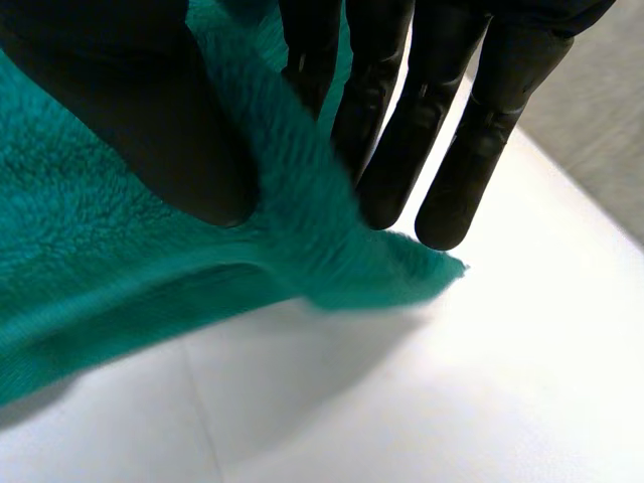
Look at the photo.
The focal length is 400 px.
### I'd like the distance from the camera to pixel x=360, y=438. In cm, please. Tell me briefly.
Somewhere near 16.4 centimeters.

### Would you say pixel x=480, y=243 is behind pixel x=433, y=338, depth-wise, from the camera's view? (Y/N)
Y

### Estimate the camera's range to pixel x=526, y=219. In cm, please. Tell me briefly.
It's about 36.9 centimeters away.

